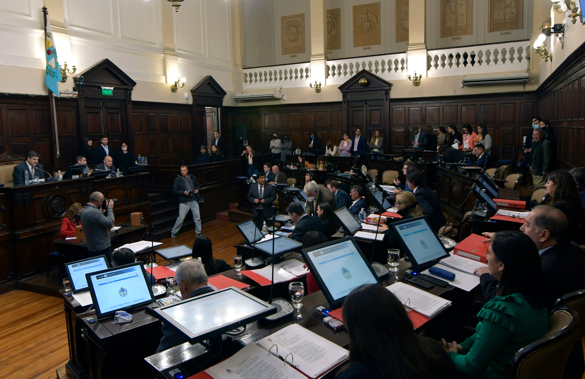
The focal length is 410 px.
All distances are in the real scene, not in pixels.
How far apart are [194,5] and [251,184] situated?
21.2 ft

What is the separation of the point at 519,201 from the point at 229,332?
14.2 ft

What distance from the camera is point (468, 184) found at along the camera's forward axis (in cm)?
676

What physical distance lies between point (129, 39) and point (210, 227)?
16.7 ft

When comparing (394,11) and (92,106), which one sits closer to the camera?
(92,106)

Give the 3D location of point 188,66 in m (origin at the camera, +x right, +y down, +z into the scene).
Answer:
(-2.99, -3.56, 11.88)

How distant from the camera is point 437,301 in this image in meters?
2.34

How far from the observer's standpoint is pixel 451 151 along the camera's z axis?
8594 mm

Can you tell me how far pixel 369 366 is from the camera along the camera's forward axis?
138 centimetres

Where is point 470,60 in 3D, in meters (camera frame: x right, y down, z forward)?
(4.66, -3.39, 10.77)

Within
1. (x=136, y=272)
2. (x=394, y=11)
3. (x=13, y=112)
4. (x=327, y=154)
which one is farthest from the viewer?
(x=394, y=11)

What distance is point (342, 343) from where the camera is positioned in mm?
1956

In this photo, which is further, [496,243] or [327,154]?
[327,154]

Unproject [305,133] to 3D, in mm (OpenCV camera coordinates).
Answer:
(427, -1819, 13364)

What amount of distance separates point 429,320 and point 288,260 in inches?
60.4

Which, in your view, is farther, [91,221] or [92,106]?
[92,106]

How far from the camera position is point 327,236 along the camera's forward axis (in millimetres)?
4558

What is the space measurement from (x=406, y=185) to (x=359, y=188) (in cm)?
222

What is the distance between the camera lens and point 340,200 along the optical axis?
5889mm

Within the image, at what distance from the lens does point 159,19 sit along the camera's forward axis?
1096cm

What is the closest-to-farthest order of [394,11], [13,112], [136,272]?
[136,272] < [13,112] < [394,11]

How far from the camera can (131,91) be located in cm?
1015

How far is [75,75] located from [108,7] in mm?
2007
